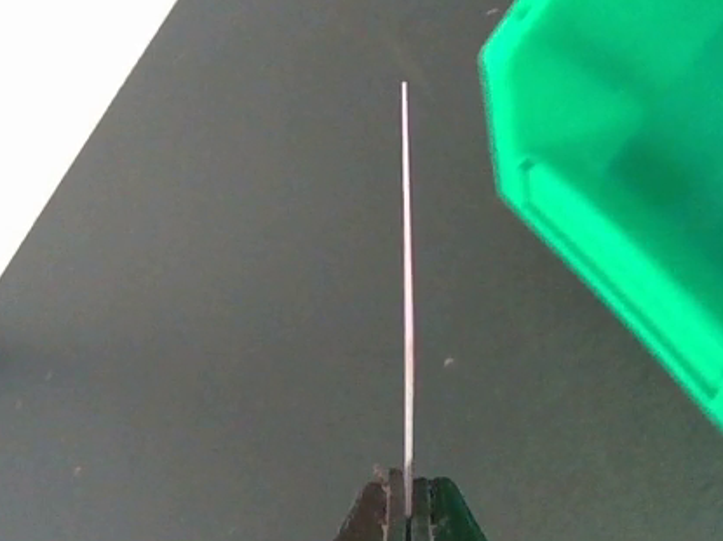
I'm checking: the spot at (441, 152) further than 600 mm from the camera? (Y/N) N
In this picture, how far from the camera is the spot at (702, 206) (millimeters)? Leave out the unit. 220
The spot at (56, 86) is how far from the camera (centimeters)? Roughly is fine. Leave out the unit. 61
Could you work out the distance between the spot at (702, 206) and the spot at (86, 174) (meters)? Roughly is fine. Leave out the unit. 0.56
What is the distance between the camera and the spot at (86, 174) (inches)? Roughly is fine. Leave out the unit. 25
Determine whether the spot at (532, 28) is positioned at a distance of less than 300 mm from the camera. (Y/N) Y
